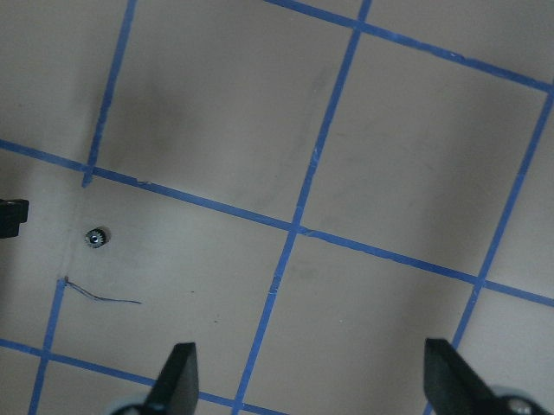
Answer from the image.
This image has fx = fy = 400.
* **depth at point 52,76:** 17.6 inches
* **depth at point 158,290:** 19.2 inches
* **depth at point 31,321:** 19.4 inches
* **depth at point 126,145:** 18.2 inches
* **depth at point 534,130:** 18.3 inches
